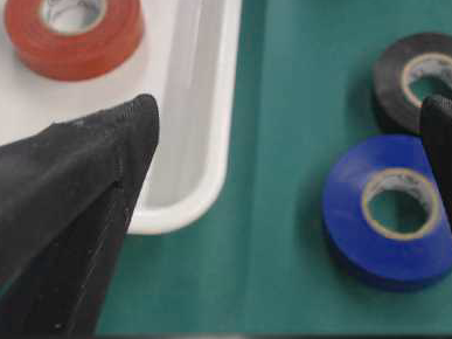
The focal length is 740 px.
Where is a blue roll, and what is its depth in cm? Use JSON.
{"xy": [391, 261], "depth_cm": 33.9}
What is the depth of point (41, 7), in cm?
41.1
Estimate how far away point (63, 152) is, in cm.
12.0
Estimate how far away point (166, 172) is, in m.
0.382
